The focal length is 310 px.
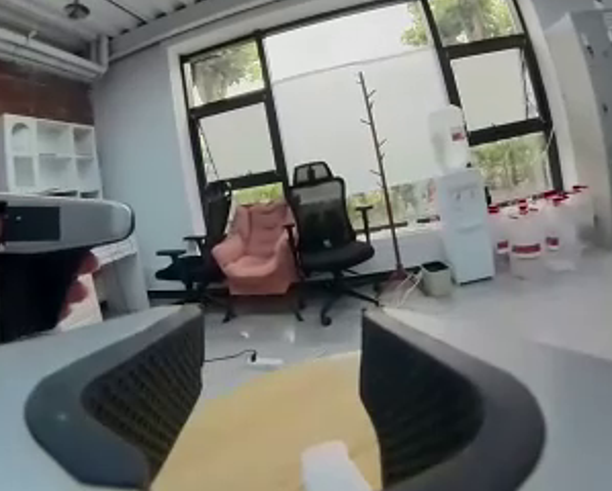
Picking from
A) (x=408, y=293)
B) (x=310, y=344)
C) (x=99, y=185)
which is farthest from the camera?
(x=99, y=185)

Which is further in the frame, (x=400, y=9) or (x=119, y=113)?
(x=119, y=113)

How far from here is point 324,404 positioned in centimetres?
44.4

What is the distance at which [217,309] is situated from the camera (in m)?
2.66

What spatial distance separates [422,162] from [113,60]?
3518 mm

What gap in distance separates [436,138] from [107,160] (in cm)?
328.0

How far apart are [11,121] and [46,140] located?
16.65 inches

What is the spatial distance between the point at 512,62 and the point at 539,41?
32.7 cm

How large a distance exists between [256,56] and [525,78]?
2.72 meters

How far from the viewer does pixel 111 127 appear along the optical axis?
110.54 inches

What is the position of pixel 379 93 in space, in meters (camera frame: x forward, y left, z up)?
(2.640, -0.732, 1.408)

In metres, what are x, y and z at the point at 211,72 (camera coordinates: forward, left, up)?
(2.824, 1.010, 1.822)

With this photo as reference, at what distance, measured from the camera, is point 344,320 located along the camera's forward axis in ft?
7.21

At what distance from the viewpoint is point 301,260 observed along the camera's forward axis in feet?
7.29

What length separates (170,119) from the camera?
8.812ft

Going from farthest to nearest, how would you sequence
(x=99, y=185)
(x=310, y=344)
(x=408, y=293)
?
(x=99, y=185) > (x=408, y=293) > (x=310, y=344)

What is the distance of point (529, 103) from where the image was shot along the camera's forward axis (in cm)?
242.3

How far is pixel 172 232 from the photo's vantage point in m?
2.95

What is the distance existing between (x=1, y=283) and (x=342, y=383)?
452 mm

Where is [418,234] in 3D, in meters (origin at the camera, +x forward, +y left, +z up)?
(2.535, -0.932, 0.069)

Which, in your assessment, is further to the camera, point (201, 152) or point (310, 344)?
point (201, 152)

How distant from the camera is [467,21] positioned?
2.29 m

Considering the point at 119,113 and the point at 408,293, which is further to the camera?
the point at 119,113
